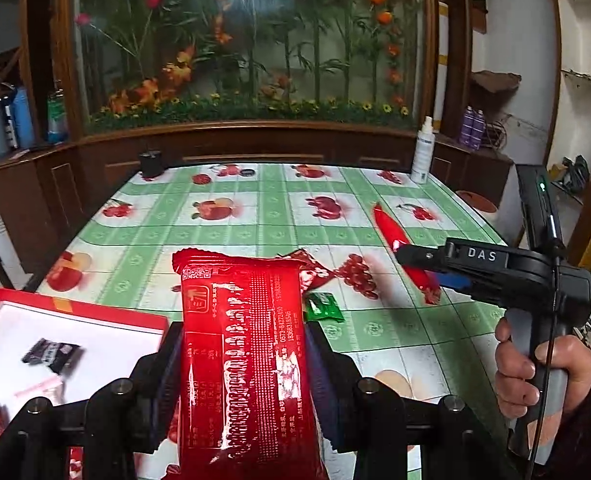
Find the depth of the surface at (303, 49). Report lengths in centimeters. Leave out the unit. 122.1
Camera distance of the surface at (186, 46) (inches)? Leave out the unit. 42.9
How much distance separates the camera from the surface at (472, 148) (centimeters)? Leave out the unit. 136.6
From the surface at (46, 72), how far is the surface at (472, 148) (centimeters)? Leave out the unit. 231.6
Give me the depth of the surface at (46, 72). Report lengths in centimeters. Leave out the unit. 98.8
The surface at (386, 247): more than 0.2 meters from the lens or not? yes
